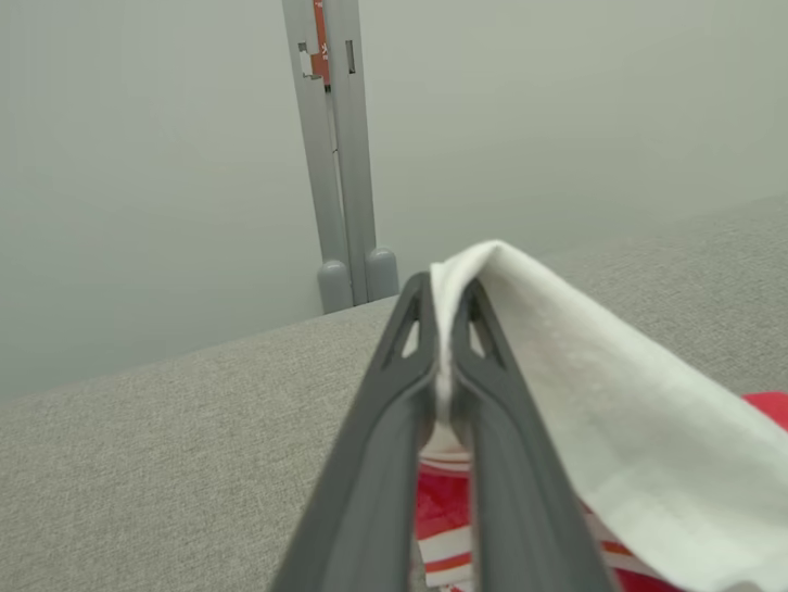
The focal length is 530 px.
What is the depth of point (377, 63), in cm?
59.6
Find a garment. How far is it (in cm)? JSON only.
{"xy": [703, 473], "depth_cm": 10.5}
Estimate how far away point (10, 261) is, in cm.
52.2
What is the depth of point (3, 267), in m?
0.522
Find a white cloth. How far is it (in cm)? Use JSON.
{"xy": [737, 511], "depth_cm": 10.6}
